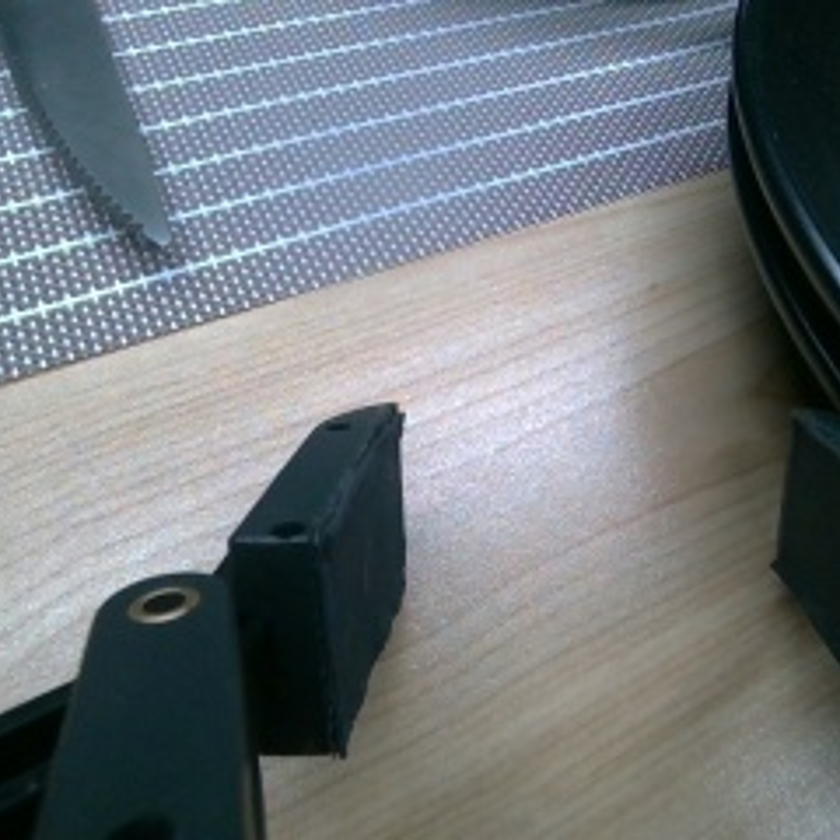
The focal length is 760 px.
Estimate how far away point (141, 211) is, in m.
0.127
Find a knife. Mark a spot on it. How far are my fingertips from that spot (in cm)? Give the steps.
Where the fingertips would meet: pixel (588, 472), depth ~ 11.4 cm
Knife: pixel (92, 85), depth ~ 14.4 cm
Forward = object depth - fingertip depth = 14.4 - 11.4 = 3.0 cm
Right of the fingertips ~ -9.2 cm
Down from the fingertips ~ -7.2 cm
Straight-line distance = sqrt(forward**2 + right**2 + down**2) = sqrt(3.0**2 + (-9.2)**2 + (-7.2)**2) = 12.1 cm
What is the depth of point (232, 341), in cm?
12.4
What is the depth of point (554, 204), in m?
0.150
